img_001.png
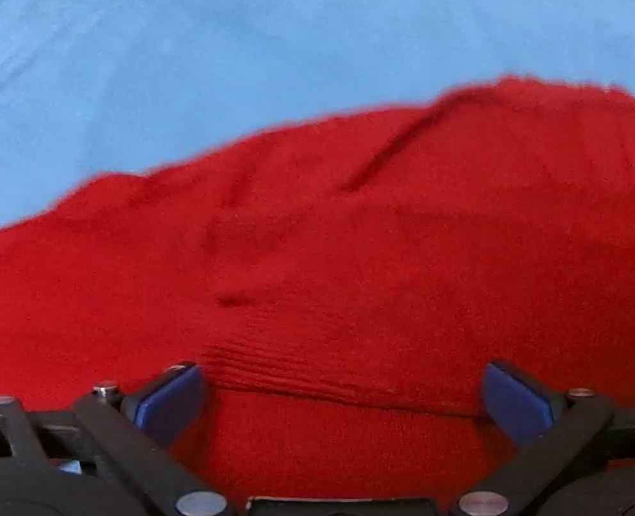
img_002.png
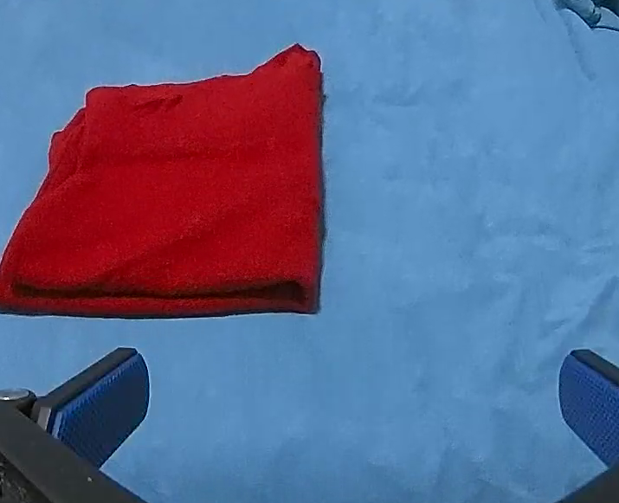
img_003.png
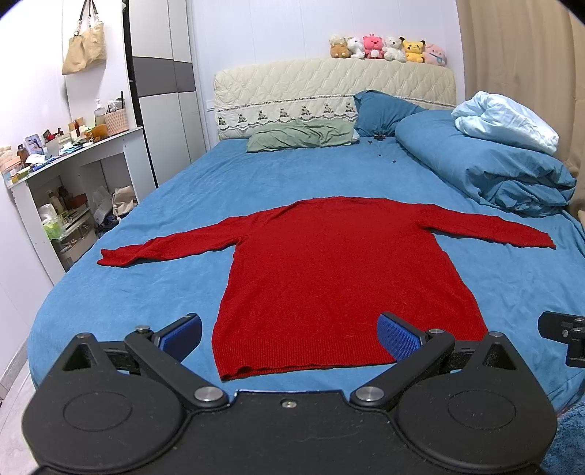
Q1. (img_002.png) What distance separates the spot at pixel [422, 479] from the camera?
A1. Around 31.6 centimeters

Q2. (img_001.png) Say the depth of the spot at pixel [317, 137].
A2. Around 24.2 centimeters

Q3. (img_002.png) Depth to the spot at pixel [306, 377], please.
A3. Around 36.5 centimeters

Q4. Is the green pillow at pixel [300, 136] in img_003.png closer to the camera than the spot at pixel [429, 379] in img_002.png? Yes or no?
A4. No

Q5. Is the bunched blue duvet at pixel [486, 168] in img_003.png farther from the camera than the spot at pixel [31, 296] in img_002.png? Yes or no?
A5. Yes

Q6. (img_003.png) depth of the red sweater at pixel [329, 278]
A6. Around 49.1 centimeters

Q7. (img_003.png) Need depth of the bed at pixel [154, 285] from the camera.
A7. Around 52.0 centimeters

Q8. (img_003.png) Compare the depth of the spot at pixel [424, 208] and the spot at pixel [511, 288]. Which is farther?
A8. The spot at pixel [424, 208]

